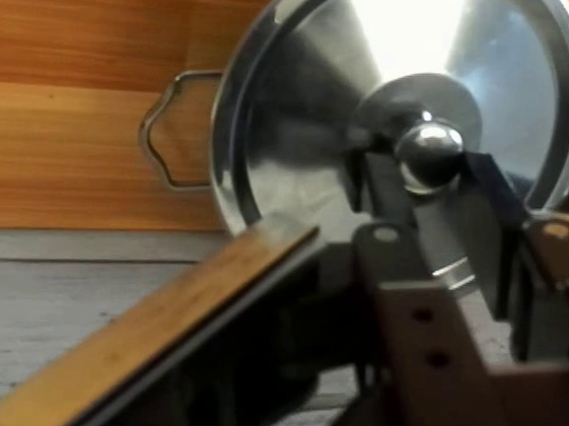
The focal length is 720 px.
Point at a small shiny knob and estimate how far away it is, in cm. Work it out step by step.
Position in the image: (427, 147)
Opposite edges: (420, 122), (442, 186)
Size in the image = √((442 - 420)² + (186 - 122)²) = 68 px
Physical size ≈ 1.6 cm
Distance = focal length × physical size / size in the image = 720 × 1.6 / 68 = 16.9 cm
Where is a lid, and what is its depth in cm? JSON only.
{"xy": [418, 46], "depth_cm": 17.8}
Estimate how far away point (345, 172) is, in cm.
18.4
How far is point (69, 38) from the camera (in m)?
0.20
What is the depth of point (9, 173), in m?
0.21
